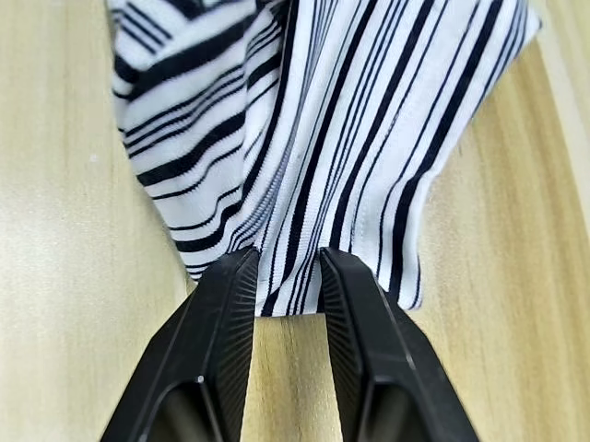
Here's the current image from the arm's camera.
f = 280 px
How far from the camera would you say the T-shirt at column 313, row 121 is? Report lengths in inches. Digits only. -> 4.0
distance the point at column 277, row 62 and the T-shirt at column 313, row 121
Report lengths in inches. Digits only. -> 0.9
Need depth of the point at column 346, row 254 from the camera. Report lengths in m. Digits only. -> 0.085
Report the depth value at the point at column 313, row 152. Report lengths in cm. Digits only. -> 10.3
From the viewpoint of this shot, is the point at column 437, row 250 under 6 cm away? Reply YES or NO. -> NO
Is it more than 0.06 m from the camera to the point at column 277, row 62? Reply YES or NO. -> YES
